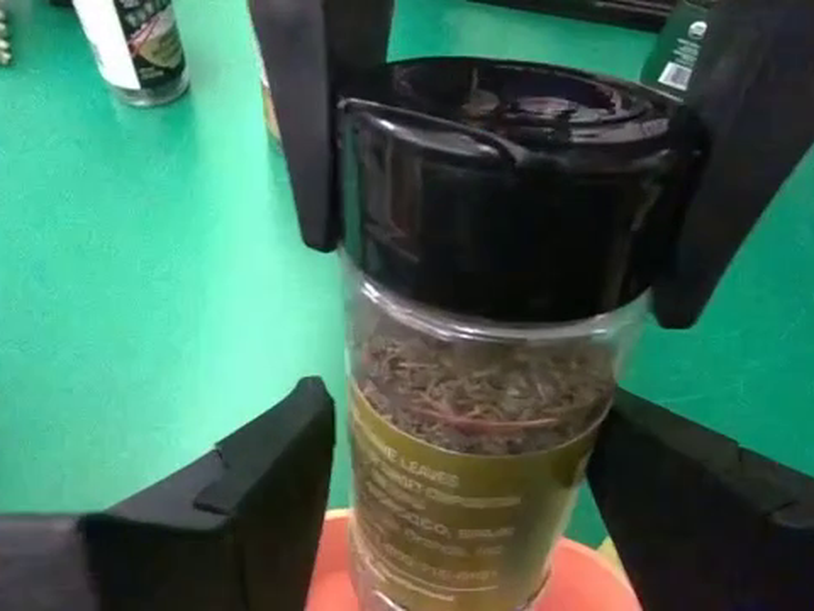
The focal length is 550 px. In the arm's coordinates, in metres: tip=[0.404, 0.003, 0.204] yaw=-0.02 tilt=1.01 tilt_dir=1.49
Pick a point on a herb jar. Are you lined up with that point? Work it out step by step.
Herb jar: at (475, 364)
Going straight down, the gripper lands at: (454, 406)
Error right in the picture ≈ -0.006 m (measured in the arm's xy plane; from this camera angle, the point appears right of the landing spot)
Error up in the picture ≈ -0.016 m (measured in the arm's xy plane; from this camera angle, the point appears above the landing spot)
Picture right, in the arm's axes = (cos(yaw), sin(yaw)) = (cos(-0.02), sin(-0.02)) = (1.000, -0.020)
Picture up, in the arm's axes = (-sin(yaw), cos(yaw)) = (0.020, 1.000)
Move = error right × picture right + error up × picture up = -0.006 × (1.000, -0.020) + (-0.016) × (0.020, 1.000) = (-0.006, -0.016) m
New position = tip + move = (0.404, 0.003) + (-0.006, -0.016) = (0.398, -0.013) m
Length of the move = √((-0.006)² + (-0.016)²) = 0.017 m
Lined up (within 0.02 m)? 0.017 < 0.02, so yes
